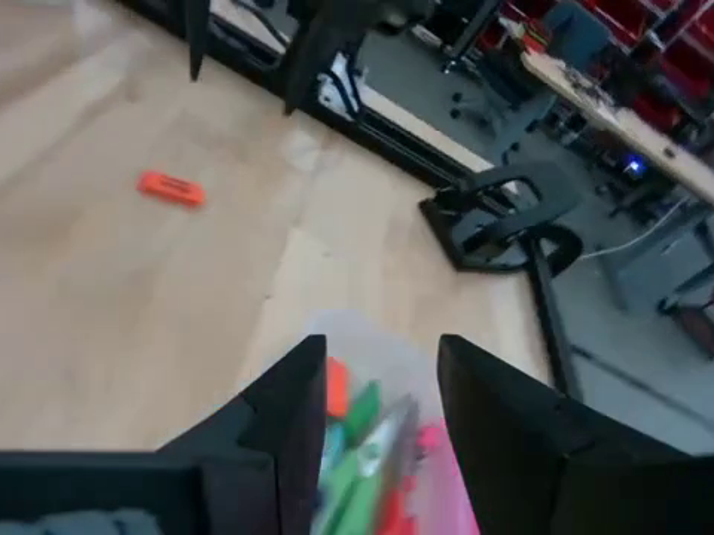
How far is the point at 39,508 from me, looking through this camera?
Answer: Its depth is about 3.5 cm.
the depth at the point at 396,513?
Answer: I'd estimate 27.1 cm.
What's the distance between the point at 518,125 and the point at 670,241?
Answer: ~122.1 cm
From the camera, how far is the point at 518,125?
Answer: Depth: 283.3 cm.
